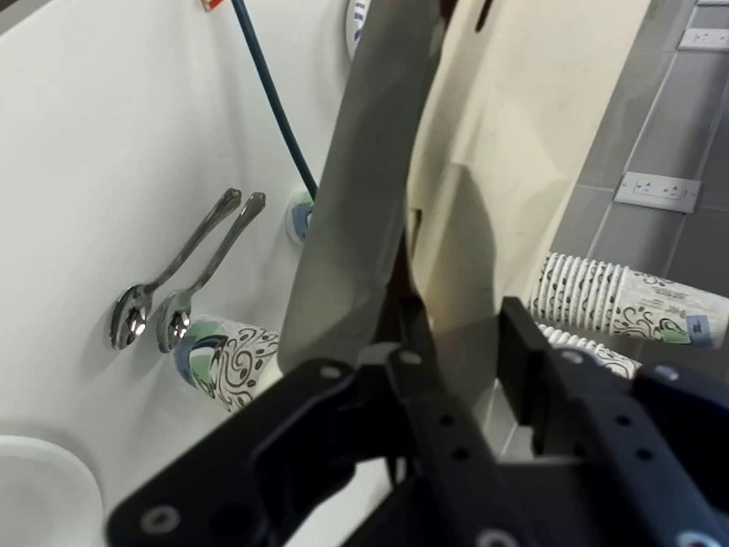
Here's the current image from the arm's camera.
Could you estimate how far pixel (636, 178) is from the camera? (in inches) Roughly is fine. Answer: Somewhere near 36 inches.
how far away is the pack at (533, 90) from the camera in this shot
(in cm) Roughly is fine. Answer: The camera is 15 centimetres from the pack at (533, 90).
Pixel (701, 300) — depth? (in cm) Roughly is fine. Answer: The camera is 63 centimetres from pixel (701, 300).
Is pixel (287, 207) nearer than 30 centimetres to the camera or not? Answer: Nope
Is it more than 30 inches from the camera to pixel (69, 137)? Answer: Nope
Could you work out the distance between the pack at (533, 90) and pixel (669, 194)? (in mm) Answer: The distance is about 851 millimetres.
